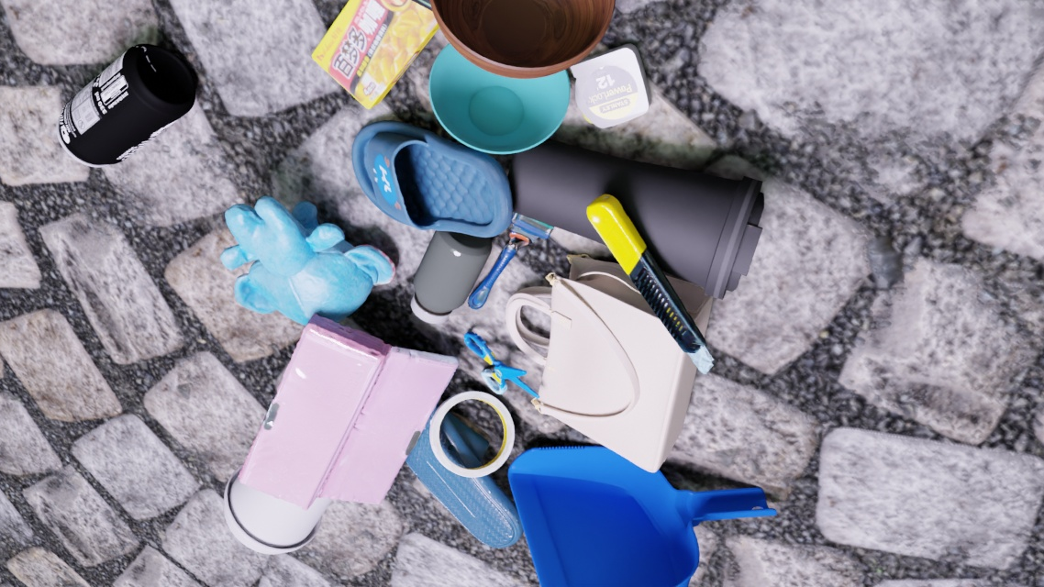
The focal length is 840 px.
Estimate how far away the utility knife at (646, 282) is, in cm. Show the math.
Edge pixels: (596, 199), (710, 370)
Real span across the view ≈ 17.2 cm
Apparent span = √((710 - 596)² + (370 - 199)²) = 206 px
Distance from the camera = focal length × real span / apparent span = 840 × 17.2 / 206 = 70.1 cm
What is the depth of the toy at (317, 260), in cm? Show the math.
Edge pixels: (225, 222), (395, 268)
Real span across the view ≈ 18.4 cm
Apparent span = √((395 - 225)² + (268 - 222)²) = 176 px
Distance from the camera = focal length × real span / apparent span = 840 × 18.4 / 176 = 87.8 cm
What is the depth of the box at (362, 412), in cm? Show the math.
Edge pixels: (382, 340), (306, 508)
Real span across the view ≈ 20.1 cm
Apparent span = √((382 - 306)² + (508 - 340)²) = 184 px
Distance from the camera = focal length × real span / apparent span = 840 × 20.1 / 184 = 91.8 cm
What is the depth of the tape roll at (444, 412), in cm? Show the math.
Edge pixels: (472, 390), (472, 477)
Real span across the view ≈ 9.7 cm
Apparent span = 477 - 390 = 87 px
Distance from the camera = focal length × real span / apparent span = 840 × 9.7 / 87 = 93.7 cm
